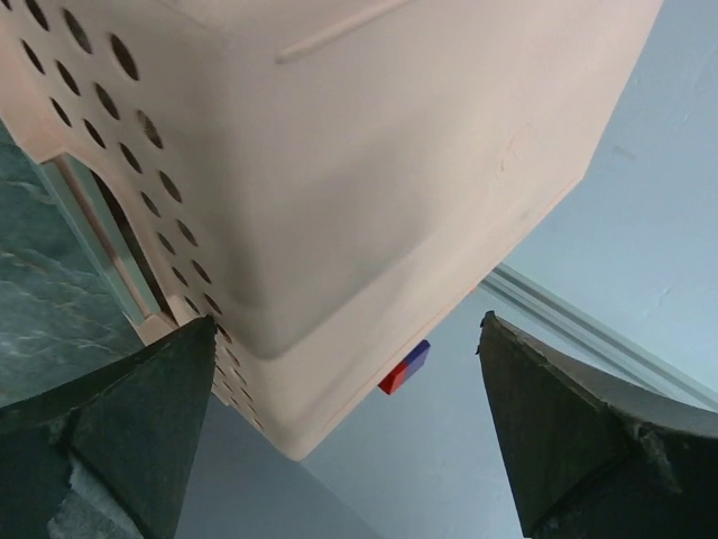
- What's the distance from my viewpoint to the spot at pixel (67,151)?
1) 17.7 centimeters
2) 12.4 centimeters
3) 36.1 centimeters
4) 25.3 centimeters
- 2
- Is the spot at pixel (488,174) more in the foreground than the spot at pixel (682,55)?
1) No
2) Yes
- 2
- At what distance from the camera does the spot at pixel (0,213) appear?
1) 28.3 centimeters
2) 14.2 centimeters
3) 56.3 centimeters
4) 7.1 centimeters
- 2
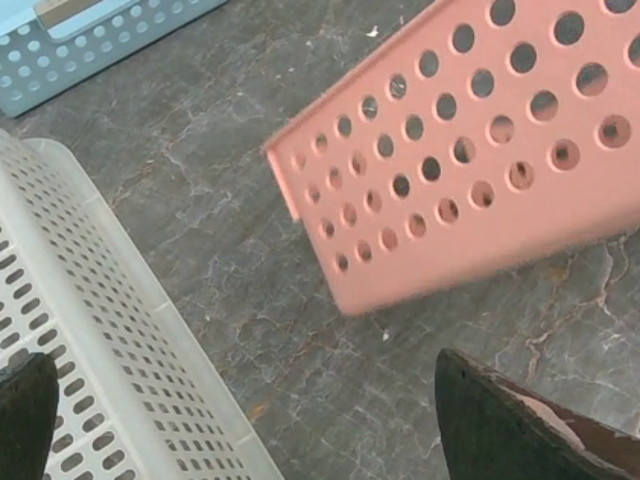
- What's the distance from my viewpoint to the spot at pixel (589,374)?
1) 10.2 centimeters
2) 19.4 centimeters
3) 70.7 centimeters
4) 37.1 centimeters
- 4
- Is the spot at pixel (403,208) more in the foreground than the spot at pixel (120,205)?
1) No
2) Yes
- 2
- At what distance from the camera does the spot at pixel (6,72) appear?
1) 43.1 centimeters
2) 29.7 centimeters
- 1
